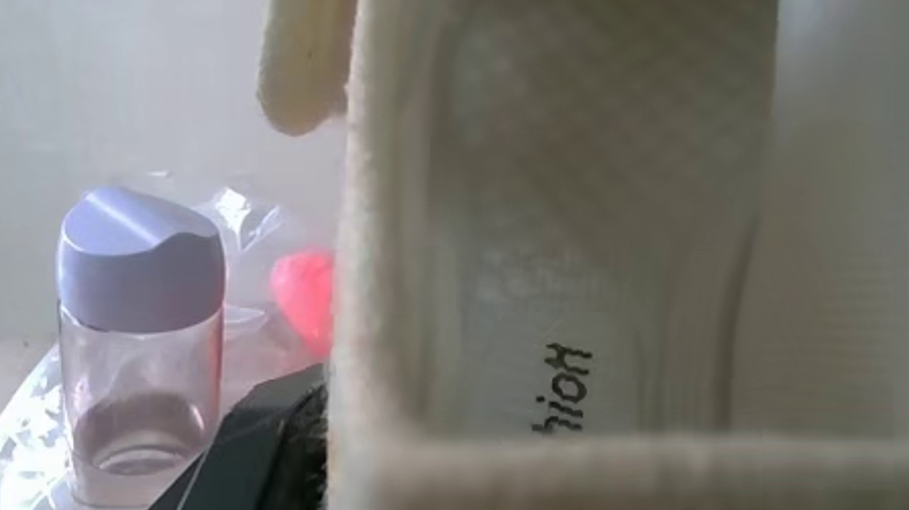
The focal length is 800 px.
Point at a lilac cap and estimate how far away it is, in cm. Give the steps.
Location: (141, 260)
Edges: (141, 194), (141, 333)
Size in pixels = 333 − 194 = 139 px
Actual size ≈ 4.7 cm
Distance from the camera = focal length × actual size / size in pixels = 800 × 4.7 / 139 = 27.1 cm
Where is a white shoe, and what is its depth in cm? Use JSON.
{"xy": [738, 453], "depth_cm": 5.5}
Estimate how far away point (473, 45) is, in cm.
9.8
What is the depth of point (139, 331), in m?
0.275
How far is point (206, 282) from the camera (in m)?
0.282
